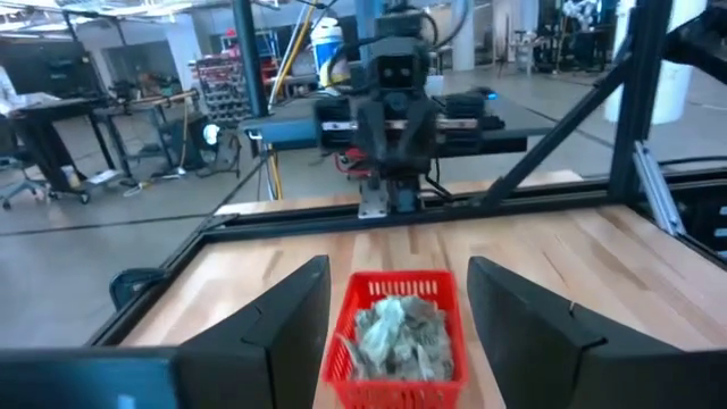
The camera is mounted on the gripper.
For this image, is the camera closer to point (108, 248) or not, when compared with point (73, 102)?
=> yes
Between point (427, 293) and point (23, 147), what's closest to the camera? Use a full sentence.
=> In the comparison between point (427, 293) and point (23, 147), the closer to the camera is point (427, 293).
Point (349, 101) or point (392, 374), which one's closer? Use a full sentence.
=> When point (392, 374) and point (349, 101) are compared by distance to the camera, the closer is point (392, 374).
I want to know how far point (354, 209) is from the camera. Use a full sentence.
=> Judging by eye, point (354, 209) is 682 mm from the camera.
Estimate, in the real 3D scene, the distance from point (108, 248) to point (349, 101). Use a full sentence.
=> distance from point (108, 248) to point (349, 101) is roughly 2983 mm
